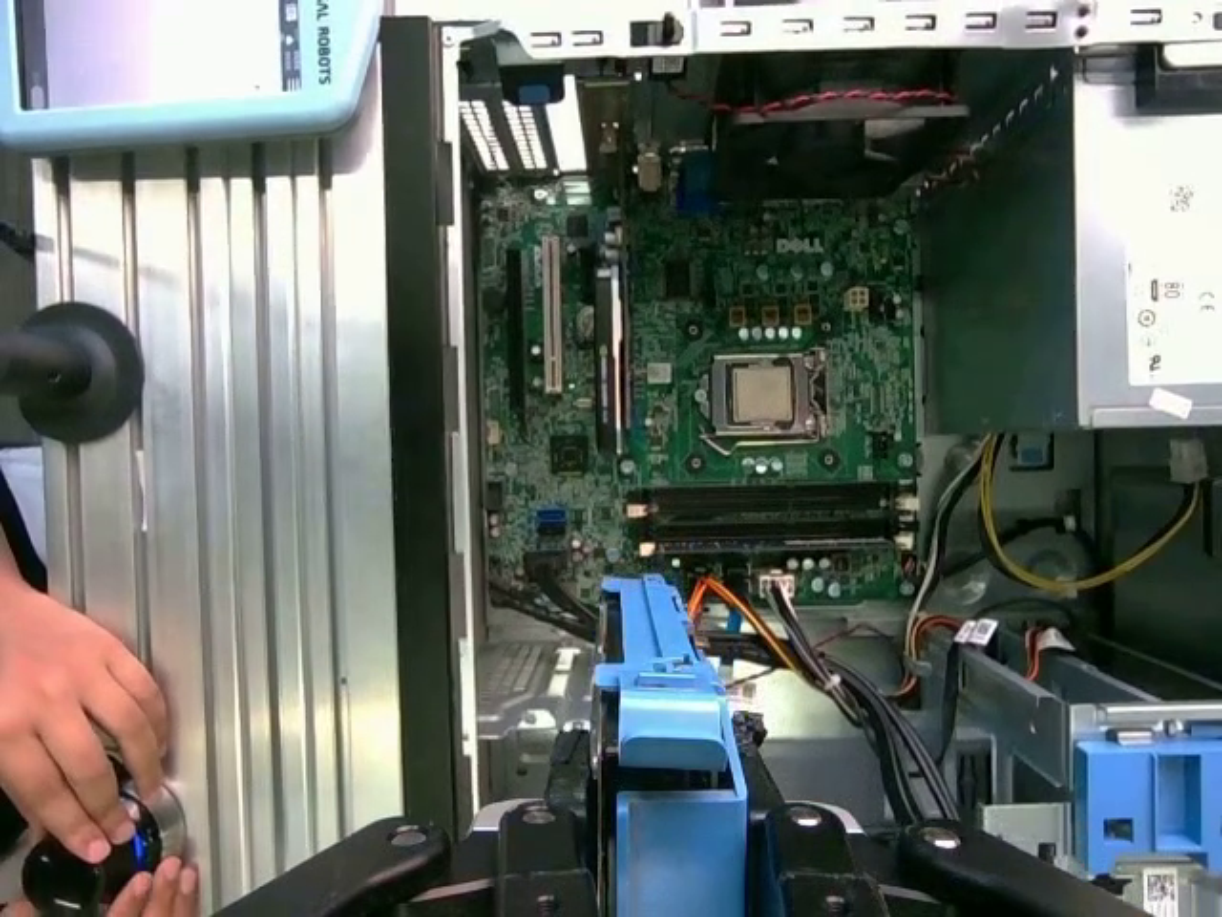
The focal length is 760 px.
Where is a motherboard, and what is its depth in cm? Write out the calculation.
Location: (701, 373)
Edge pixels: (484, 392), (915, 392)
Apparent size = 915 - 484 = 431 px
Actual size ~ 24.3 cm
Depth = focal length * actual size / apparent size = 760 * 24.3 / 431 = 42.8 cm
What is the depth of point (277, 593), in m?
0.45
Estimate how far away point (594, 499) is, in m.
0.43
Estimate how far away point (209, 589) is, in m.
0.46
